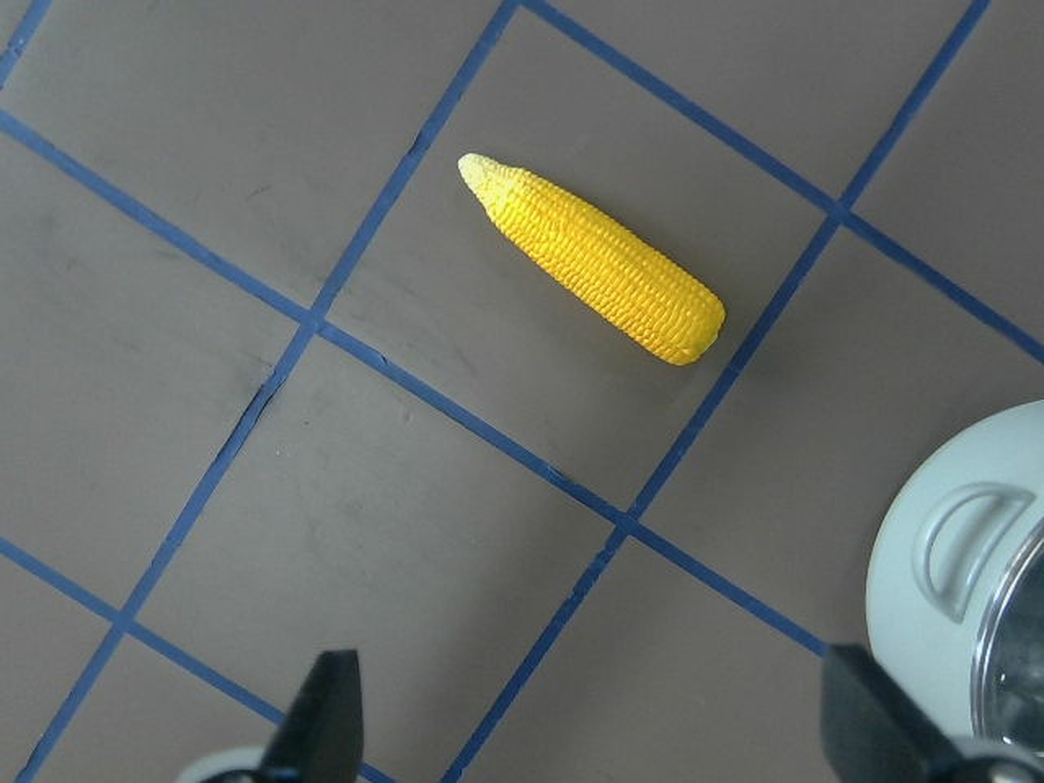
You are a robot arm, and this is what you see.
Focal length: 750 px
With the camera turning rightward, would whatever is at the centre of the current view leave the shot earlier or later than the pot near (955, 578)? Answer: earlier
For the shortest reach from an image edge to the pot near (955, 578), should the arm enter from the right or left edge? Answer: right
